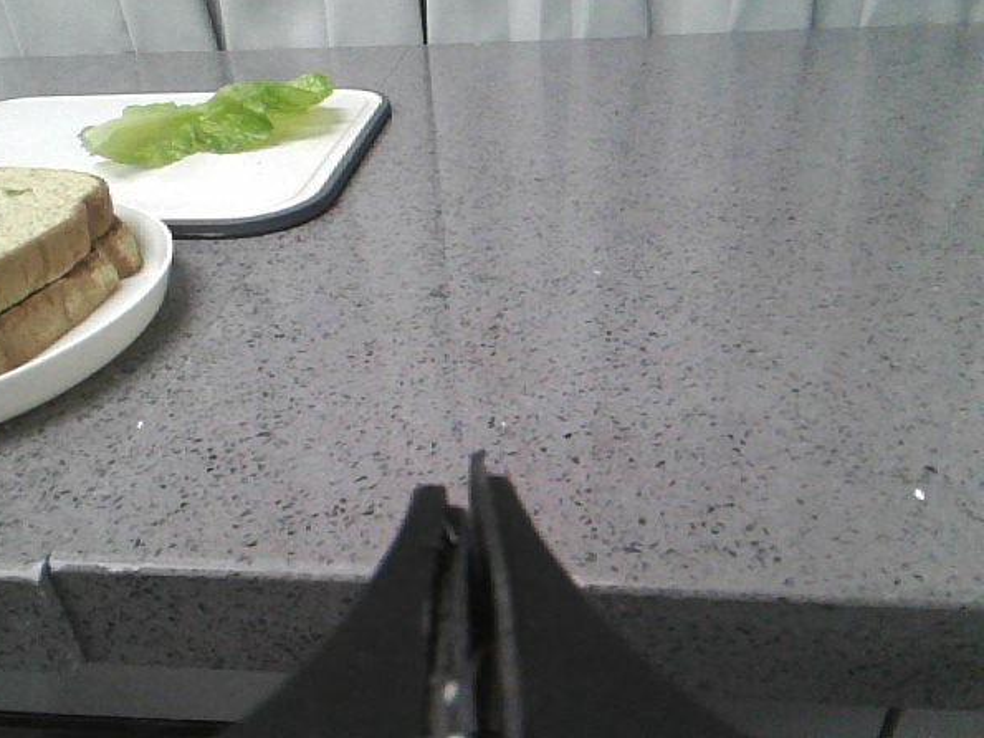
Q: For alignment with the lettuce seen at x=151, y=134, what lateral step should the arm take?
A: left 6.9in
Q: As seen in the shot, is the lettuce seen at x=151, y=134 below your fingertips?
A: no
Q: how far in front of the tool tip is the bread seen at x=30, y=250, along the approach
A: 7.3in
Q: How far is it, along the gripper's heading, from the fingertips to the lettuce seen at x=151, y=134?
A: 14.7in
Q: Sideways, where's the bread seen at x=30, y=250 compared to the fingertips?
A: left 6.1in
